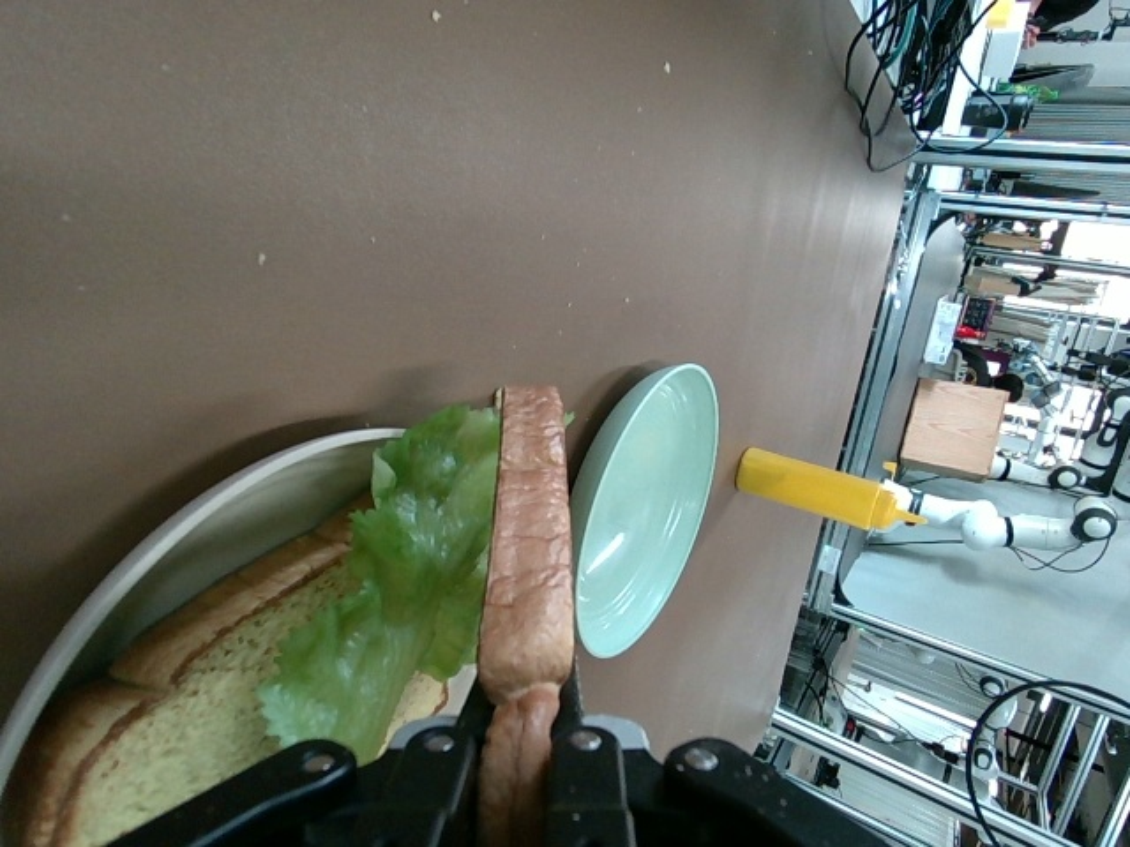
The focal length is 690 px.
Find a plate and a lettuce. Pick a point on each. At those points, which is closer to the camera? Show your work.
Plate: pixel (641, 489), depth ≈ 47.2 cm
Lettuce: pixel (417, 556), depth ≈ 21.4 cm
Compare the depths: 21.4 < 47.2
Closer: lettuce
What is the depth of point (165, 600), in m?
0.191
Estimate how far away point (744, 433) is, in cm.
69.4
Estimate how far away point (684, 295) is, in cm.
47.0
